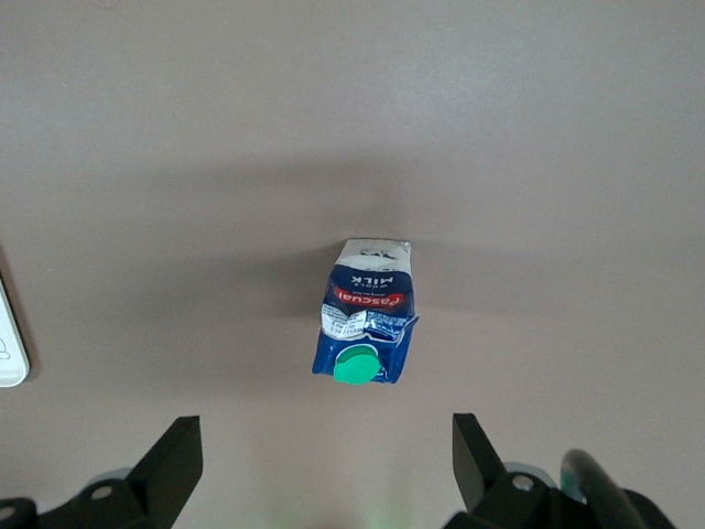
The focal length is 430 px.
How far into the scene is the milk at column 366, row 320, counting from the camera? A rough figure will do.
Approximately 30 centimetres.
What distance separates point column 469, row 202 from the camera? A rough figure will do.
The camera is 47 centimetres from point column 469, row 202.
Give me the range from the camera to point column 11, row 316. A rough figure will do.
The camera is 55 centimetres from point column 11, row 316.
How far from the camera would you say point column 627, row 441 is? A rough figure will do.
About 55 centimetres from the camera.
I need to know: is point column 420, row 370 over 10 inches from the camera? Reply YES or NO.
YES.
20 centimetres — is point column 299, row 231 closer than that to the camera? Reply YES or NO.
NO.
